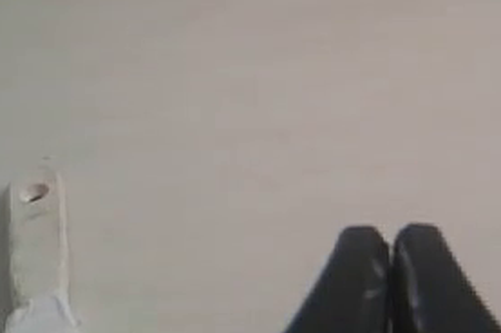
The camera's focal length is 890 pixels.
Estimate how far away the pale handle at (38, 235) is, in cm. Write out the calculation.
Physical span: about 2.6 cm
Opposite edges: (9, 237), (65, 235)
Span in the image = sqrt((65 - 9)^2 + (237 - 235)^2) = 56 px
Depth = focal length * physical span / span in the image = 890 * 2.6 / 56 = 41.3 cm
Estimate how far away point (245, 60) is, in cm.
54.8
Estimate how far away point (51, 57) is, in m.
0.56
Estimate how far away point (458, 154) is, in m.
0.46
